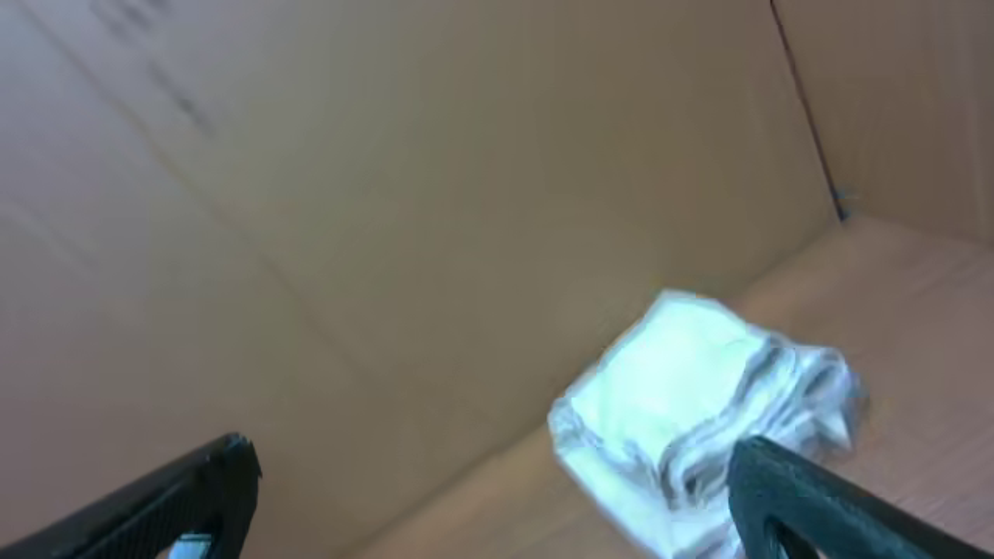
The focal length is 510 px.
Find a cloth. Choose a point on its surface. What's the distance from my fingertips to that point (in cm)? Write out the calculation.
Where the fingertips would meet: pixel (491, 462), depth ~ 9.5 cm
Cloth: pixel (702, 381), depth ~ 53.5 cm
Ahead = object depth - fingertip depth = 53.5 - 9.5 = 44.0 cm
Right of the fingertips ~ 22.4 cm
Down from the fingertips ~ 7.6 cm
Distance = sqrt(ahead**2 + right**2 + down**2) = sqrt(44.0**2 + 22.4**2 + 7.6**2) = 50.0 cm
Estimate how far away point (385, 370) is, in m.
0.64
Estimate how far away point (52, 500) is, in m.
0.58
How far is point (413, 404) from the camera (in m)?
0.66
